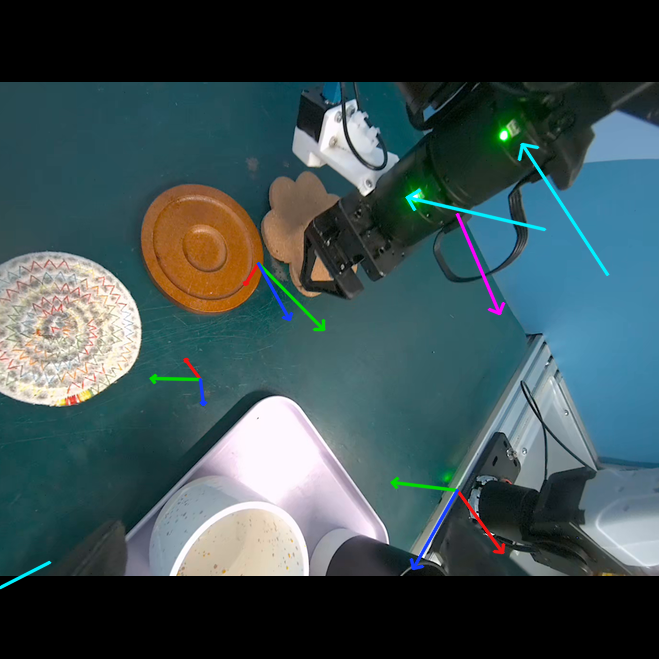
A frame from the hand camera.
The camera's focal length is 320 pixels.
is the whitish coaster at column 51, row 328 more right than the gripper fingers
no
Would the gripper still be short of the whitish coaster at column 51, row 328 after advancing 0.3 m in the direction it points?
no
